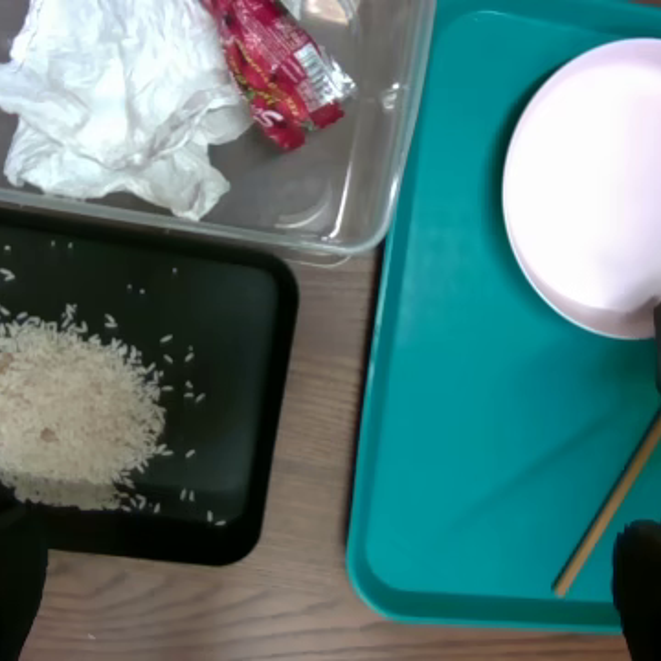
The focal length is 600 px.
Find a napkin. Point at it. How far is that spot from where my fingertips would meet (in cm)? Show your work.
Where the fingertips would meet: pixel (327, 543), depth ≈ 9.5 cm
Napkin: pixel (118, 101), depth ≈ 33.1 cm
Ahead = object depth − fingertip depth = 33.1 − 9.5 = 23.6 cm
Right of the fingertips ≈ -11.9 cm
Down from the fingertips ≈ -16.2 cm
Straight-line distance = √(ahead² + right² + down²) = √(23.6² + (-11.9)² + (-16.2)²) = 31.0 cm
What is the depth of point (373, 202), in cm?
36.4
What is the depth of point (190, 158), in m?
0.338
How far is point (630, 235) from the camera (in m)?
0.396
